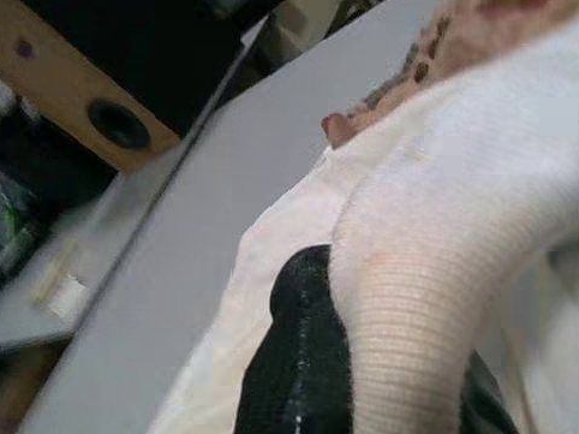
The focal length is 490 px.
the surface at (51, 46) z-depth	75.9 centimeters
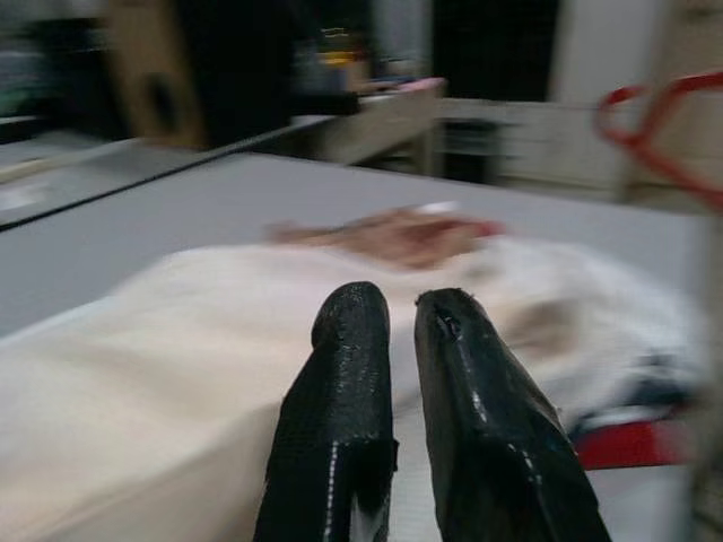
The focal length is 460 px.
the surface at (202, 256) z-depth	33.1 centimeters
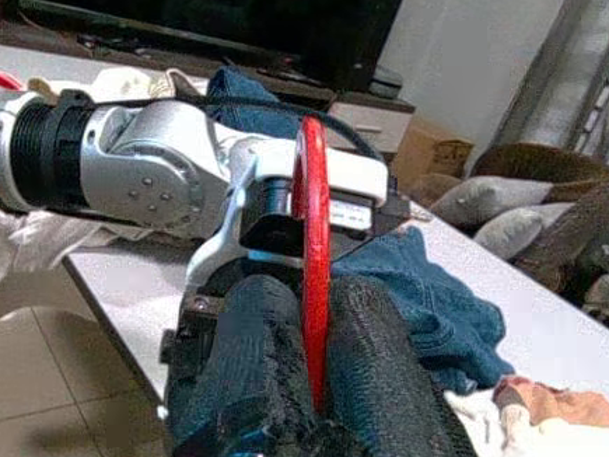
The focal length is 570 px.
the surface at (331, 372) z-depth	7.1 centimeters
